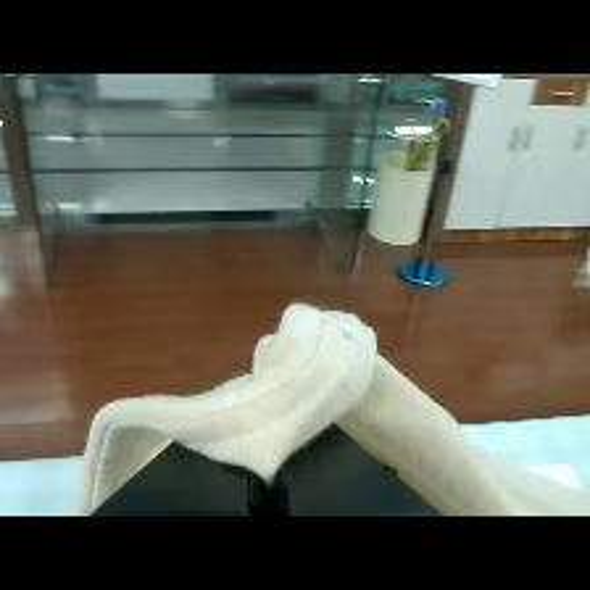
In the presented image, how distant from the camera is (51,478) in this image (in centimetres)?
89.6

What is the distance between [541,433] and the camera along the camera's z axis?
1058 millimetres

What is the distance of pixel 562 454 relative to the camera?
1021mm
